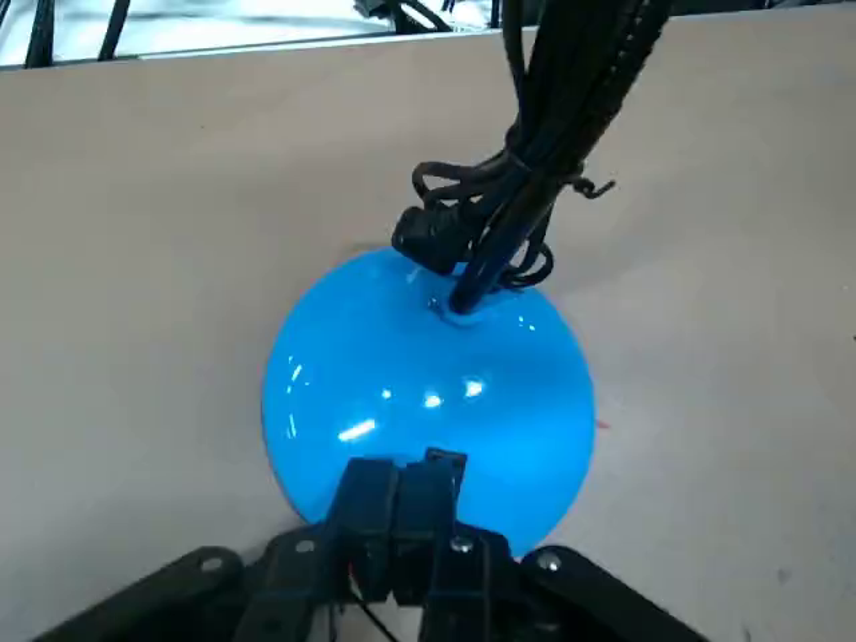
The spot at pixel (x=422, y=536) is 0.099 meters above the work surface.
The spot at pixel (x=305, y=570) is 0.111 meters above the work surface.
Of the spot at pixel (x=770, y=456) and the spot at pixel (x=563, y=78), the spot at pixel (x=563, y=78) is higher.
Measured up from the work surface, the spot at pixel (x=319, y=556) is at 0.107 meters.
